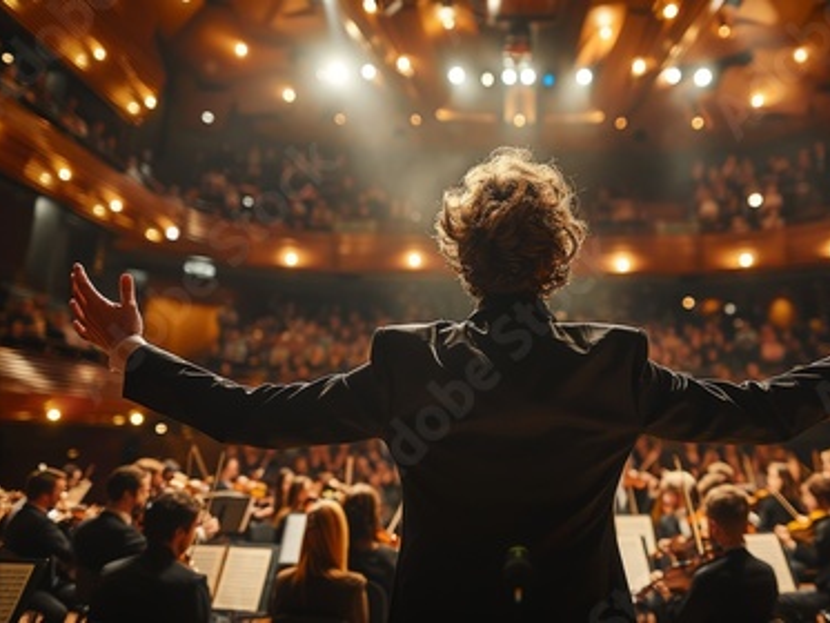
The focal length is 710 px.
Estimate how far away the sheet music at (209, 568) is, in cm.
460.9
